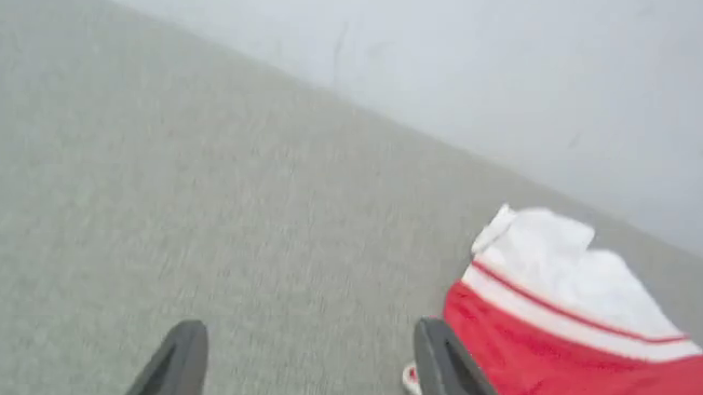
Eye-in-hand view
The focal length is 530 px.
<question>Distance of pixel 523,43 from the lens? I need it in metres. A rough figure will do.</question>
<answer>I'd estimate 0.53 metres.</answer>
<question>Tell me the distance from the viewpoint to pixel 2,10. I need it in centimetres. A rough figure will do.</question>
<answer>The camera is 35 centimetres from pixel 2,10.</answer>
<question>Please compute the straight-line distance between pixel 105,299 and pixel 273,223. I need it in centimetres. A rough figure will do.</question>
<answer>I get 9 centimetres.</answer>
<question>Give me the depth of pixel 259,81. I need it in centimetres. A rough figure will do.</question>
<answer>39 centimetres or so.</answer>
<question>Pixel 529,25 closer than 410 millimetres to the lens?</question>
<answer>No</answer>
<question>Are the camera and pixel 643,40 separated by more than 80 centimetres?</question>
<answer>No</answer>
